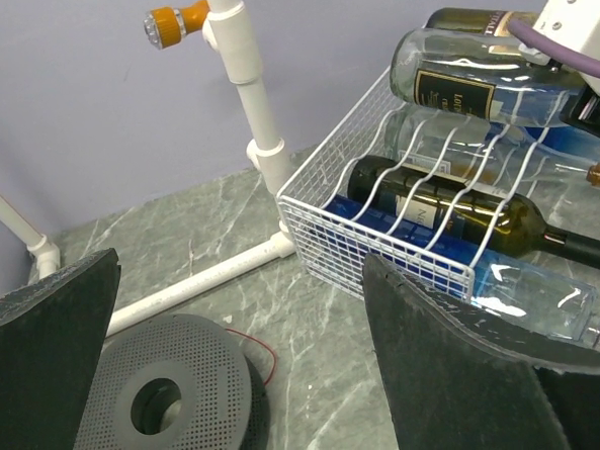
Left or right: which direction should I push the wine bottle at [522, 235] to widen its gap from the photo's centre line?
Right.
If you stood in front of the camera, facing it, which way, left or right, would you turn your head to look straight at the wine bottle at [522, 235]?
Left.
